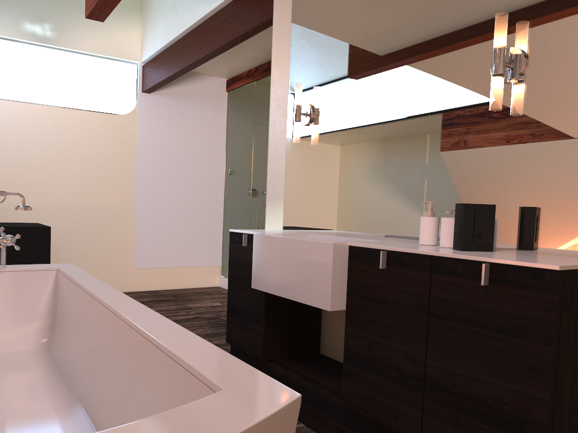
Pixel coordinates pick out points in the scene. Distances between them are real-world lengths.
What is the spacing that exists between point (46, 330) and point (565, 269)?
216 centimetres

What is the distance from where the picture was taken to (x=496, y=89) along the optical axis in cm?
175

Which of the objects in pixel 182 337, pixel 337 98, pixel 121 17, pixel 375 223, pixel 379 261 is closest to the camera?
pixel 182 337

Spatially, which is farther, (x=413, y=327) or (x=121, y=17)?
(x=121, y=17)

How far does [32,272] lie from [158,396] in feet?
5.02

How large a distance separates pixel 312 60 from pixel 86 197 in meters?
3.34

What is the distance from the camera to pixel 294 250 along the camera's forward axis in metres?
2.13

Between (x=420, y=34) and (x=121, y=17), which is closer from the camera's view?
(x=420, y=34)

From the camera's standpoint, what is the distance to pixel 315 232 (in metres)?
2.75

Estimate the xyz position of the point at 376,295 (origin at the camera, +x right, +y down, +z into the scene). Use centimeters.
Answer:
(32, 22, 183)

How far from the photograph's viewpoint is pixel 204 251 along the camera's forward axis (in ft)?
19.7

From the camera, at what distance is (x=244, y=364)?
3.31 feet

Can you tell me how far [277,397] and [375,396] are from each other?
1112 mm

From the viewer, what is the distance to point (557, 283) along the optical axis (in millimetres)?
1275

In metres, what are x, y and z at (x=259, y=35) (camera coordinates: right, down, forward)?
(-0.26, -1.82, 4.51)

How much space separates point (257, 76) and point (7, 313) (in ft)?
12.8

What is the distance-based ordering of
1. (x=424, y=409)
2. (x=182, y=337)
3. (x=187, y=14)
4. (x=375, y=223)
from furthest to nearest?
1. (x=187, y=14)
2. (x=375, y=223)
3. (x=424, y=409)
4. (x=182, y=337)

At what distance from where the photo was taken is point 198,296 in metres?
5.39

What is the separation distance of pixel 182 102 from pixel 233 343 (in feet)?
12.3

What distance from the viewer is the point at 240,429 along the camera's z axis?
717mm

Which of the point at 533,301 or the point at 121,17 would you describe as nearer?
the point at 533,301

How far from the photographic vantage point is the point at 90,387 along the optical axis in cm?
167

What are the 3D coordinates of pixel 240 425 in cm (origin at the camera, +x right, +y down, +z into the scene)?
(-7, 28, 73)
